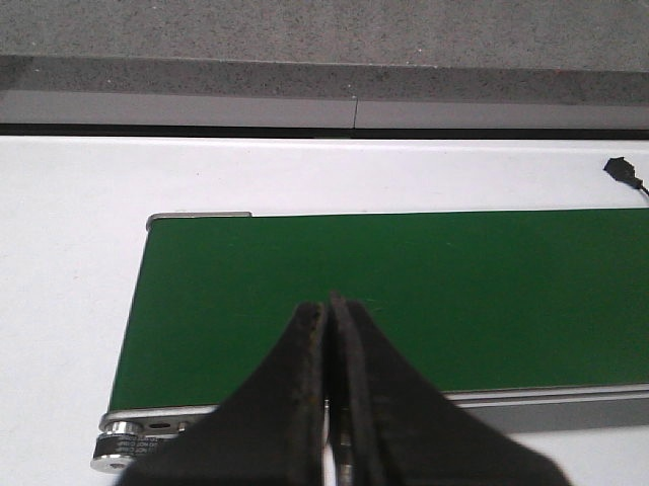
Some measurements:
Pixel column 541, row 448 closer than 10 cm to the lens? No
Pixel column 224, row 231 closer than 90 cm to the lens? Yes
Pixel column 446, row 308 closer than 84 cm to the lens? Yes
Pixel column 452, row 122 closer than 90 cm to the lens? Yes
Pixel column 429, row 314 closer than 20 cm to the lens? No
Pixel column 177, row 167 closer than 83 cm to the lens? Yes
